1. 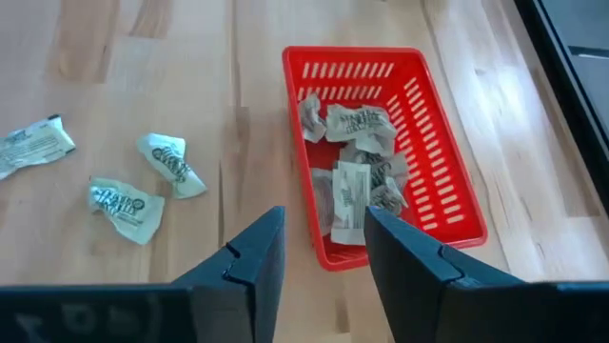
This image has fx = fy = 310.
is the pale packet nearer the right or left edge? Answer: left
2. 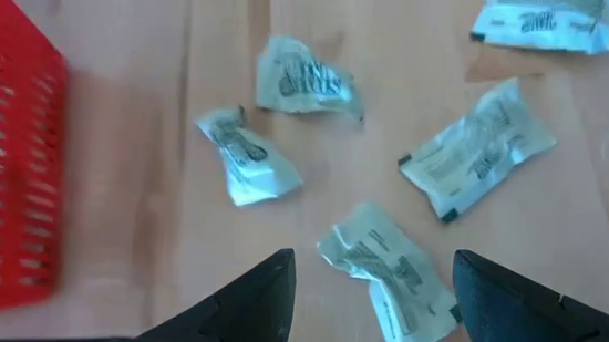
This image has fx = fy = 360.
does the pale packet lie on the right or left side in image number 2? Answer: right
